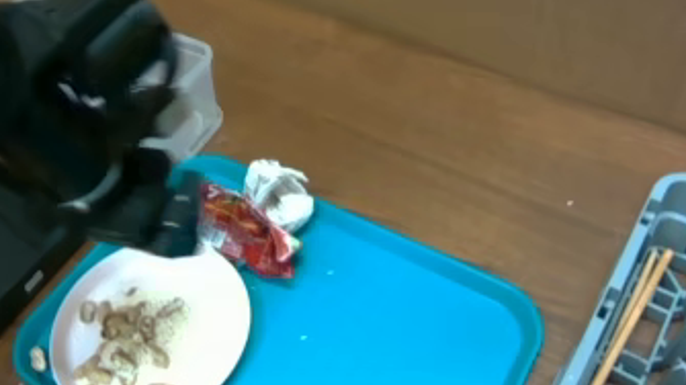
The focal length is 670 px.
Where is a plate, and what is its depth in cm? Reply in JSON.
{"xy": [136, 285], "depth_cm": 65.1}
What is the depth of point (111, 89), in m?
0.370
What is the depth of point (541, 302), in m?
0.592
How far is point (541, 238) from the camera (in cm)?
63.4
